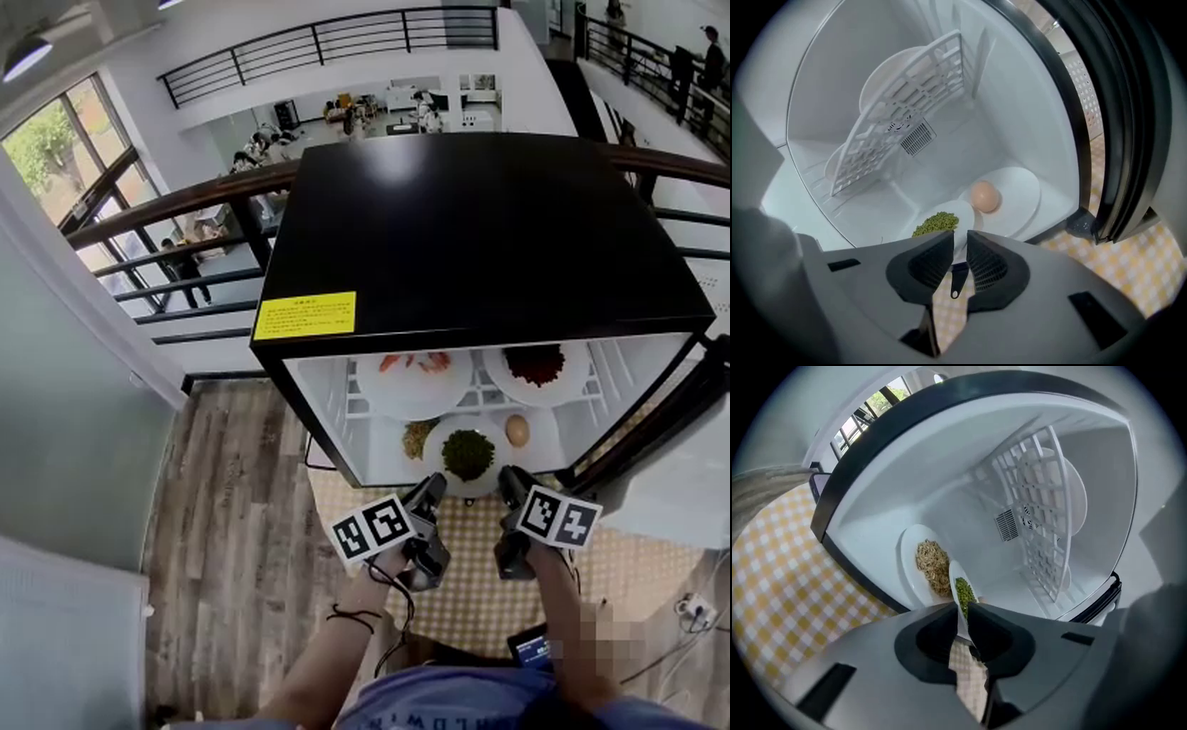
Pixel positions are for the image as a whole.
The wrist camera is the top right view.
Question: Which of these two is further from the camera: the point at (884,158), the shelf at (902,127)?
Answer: The more distant is the point at (884,158).

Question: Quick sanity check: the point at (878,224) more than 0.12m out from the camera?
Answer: yes

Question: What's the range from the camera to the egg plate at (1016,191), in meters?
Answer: 0.141m or so.

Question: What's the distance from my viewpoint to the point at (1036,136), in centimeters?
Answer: 9.6cm.

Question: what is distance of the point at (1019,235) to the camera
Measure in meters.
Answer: Roughly 0.103m.

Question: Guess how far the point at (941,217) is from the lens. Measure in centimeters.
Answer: The depth is 17.4cm.

